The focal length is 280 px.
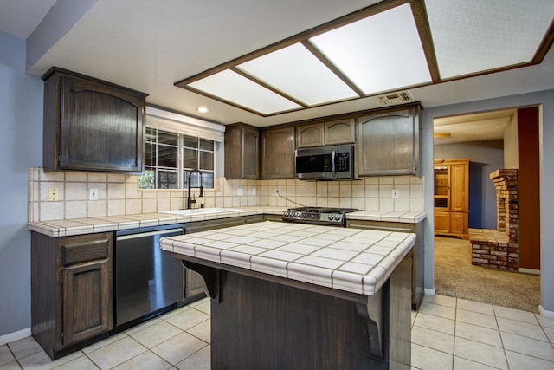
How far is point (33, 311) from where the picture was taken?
215 centimetres

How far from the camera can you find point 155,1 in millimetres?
1350

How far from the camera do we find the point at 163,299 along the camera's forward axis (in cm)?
248

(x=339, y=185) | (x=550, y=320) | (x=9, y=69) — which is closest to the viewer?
(x=9, y=69)

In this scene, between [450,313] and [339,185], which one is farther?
[339,185]

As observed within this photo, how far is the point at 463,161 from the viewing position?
21.1ft

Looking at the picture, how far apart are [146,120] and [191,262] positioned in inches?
83.2

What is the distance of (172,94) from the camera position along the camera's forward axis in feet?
8.77

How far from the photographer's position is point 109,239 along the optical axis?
209 centimetres

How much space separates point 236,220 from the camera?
3203 mm

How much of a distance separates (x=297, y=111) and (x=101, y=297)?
2.54 meters

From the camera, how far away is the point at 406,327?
56.8 inches

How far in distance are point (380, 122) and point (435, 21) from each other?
164 centimetres

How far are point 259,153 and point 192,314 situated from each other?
228cm

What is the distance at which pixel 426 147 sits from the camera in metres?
3.07

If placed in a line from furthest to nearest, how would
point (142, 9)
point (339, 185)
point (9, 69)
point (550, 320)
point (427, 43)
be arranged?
point (339, 185)
point (550, 320)
point (9, 69)
point (427, 43)
point (142, 9)

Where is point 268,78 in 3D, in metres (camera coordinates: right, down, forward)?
(-0.07, -0.86, 2.23)

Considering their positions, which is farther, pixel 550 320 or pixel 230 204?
pixel 230 204

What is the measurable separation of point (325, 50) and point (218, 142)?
2.47 meters

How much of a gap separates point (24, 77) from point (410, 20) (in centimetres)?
277

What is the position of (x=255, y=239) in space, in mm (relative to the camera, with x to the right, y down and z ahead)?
(-105, 270, 1363)

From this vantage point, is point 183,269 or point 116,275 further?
point 183,269

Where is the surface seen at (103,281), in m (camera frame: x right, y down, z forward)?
(-1.30, 0.72, 2.07)
